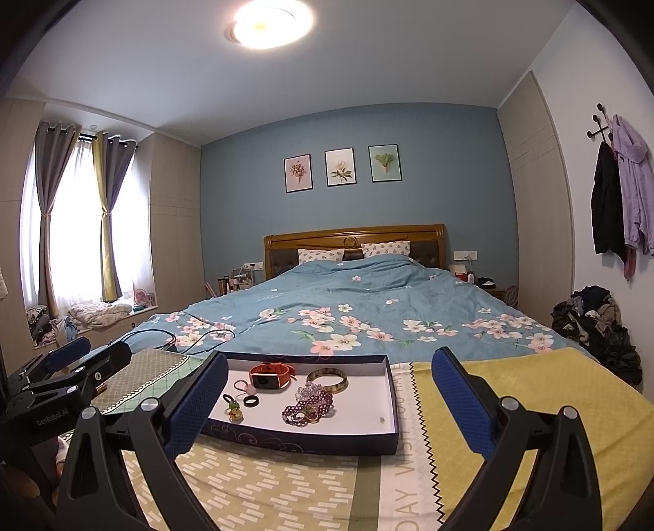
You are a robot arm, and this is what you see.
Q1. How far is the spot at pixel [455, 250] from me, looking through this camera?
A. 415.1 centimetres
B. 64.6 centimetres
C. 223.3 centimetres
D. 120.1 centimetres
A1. C. 223.3 centimetres

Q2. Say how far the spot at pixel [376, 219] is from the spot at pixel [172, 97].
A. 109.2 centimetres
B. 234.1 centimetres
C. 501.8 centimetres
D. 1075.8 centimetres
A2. B. 234.1 centimetres

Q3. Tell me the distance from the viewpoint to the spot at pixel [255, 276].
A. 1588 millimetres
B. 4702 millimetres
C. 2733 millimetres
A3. C. 2733 millimetres

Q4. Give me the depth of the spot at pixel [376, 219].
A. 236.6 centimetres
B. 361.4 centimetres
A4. A. 236.6 centimetres

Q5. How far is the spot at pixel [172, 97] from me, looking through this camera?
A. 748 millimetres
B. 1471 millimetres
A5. B. 1471 millimetres

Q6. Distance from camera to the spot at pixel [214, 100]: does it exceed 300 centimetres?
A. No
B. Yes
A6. A. No

